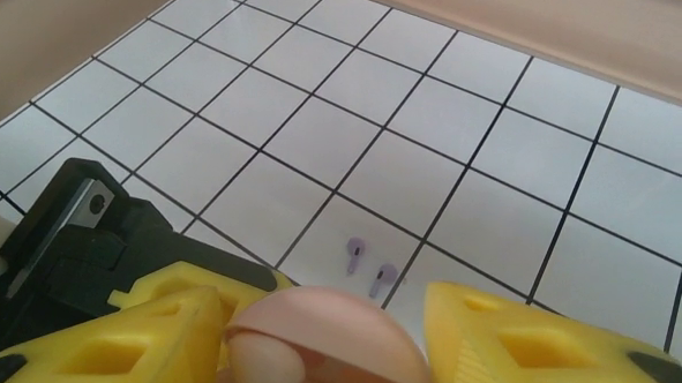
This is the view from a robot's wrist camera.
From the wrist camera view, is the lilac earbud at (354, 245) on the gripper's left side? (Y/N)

N

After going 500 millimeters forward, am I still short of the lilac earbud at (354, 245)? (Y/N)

N

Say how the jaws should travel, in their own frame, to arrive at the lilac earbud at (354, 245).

right: 36 millimeters, down: 203 millimeters and forward: 266 millimeters

